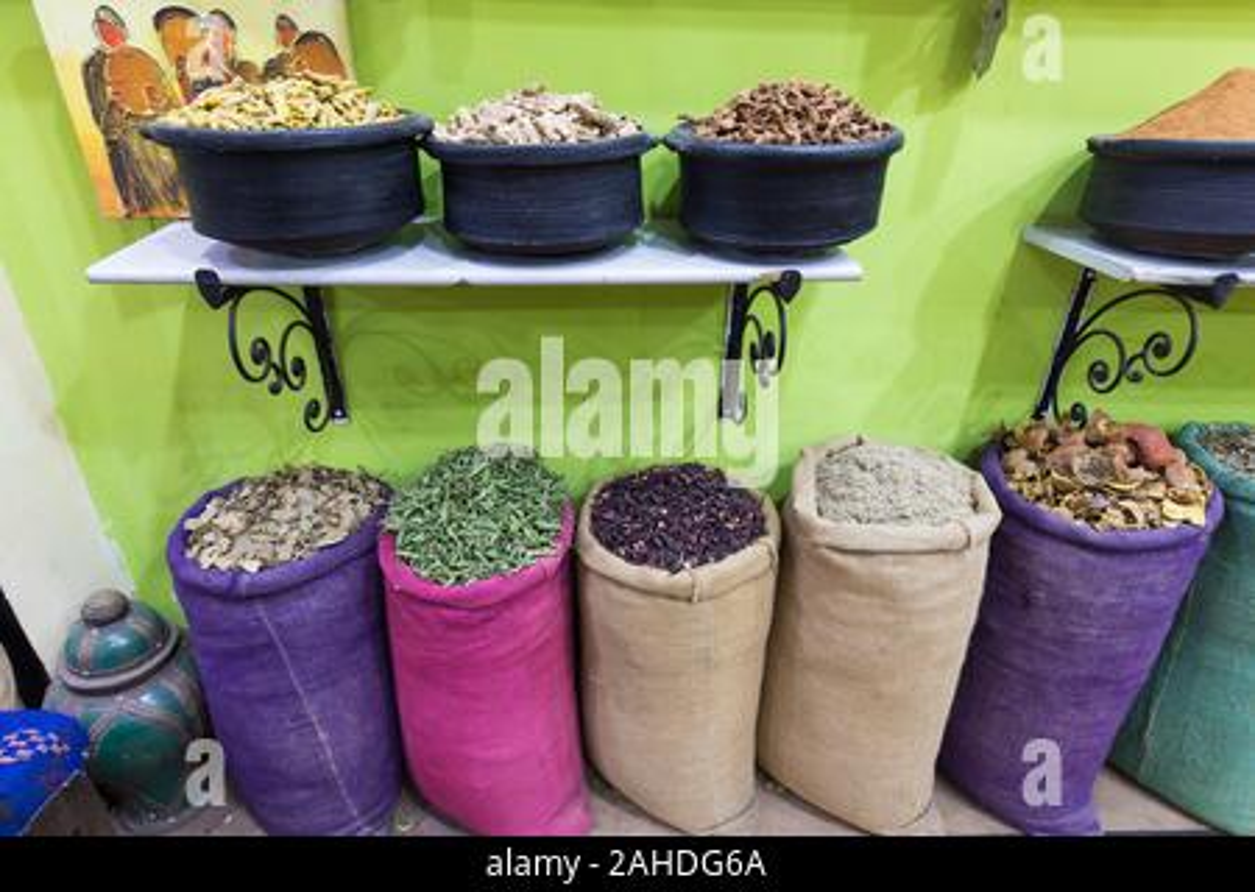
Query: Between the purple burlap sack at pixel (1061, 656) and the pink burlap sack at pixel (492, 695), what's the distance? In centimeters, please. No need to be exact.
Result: ~100 centimeters
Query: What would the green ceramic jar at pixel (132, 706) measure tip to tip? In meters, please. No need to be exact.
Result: ~0.45 meters
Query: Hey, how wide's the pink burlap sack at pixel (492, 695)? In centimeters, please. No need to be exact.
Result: ~31 centimeters
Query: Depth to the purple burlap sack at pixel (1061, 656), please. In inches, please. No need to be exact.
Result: ~62 inches
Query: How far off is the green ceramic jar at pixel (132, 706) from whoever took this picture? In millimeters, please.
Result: ~1621 millimeters
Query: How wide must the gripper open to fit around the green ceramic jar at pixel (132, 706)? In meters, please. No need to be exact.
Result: ~0.28 meters
